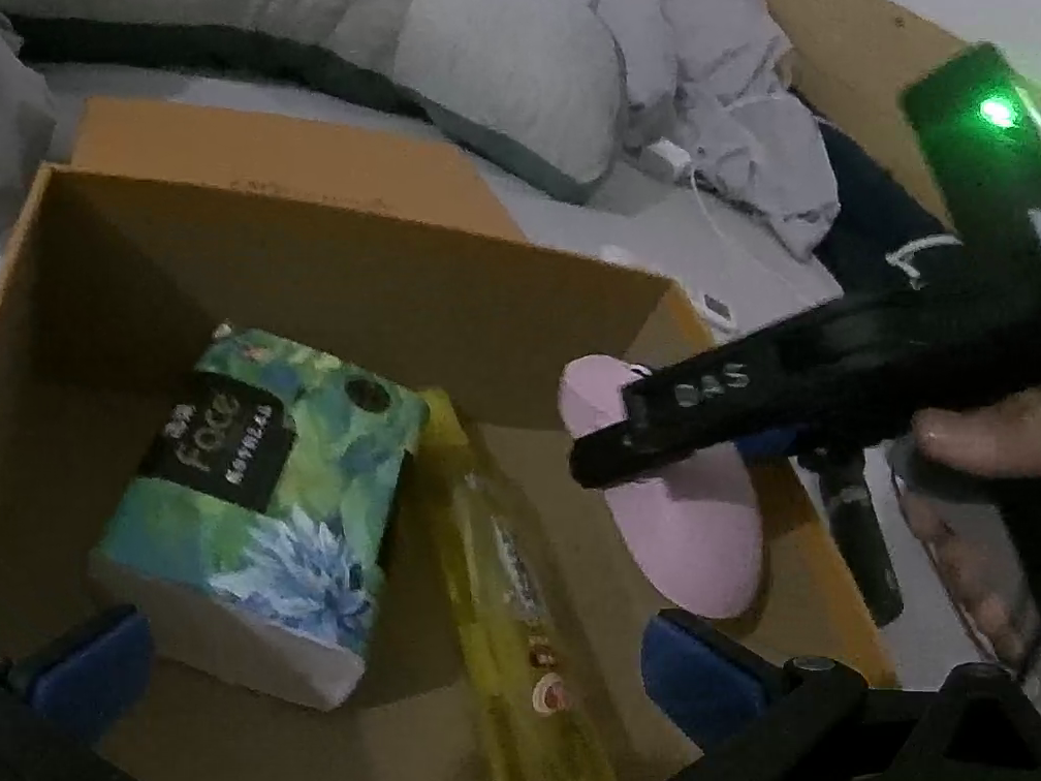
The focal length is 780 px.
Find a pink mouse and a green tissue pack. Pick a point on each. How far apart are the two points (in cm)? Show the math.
Pink mouse: at (690, 522), depth ≈ 23.8 cm
Green tissue pack: at (248, 527), depth ≈ 24.8 cm
Gap across the image ≈ 14.3 cm
Depth gap = 24.8 - 23.8 = 1.0 cm
Straight-line distance = sqrt(gap across the image^2 + depth gap^2) = sqrt(14.3^2 + 1.0^2) = 14.3 cm
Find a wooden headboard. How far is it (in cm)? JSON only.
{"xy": [861, 47], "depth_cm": 108.0}
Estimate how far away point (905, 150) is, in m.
1.02
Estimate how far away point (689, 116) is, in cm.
93.5
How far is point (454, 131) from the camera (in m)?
0.71
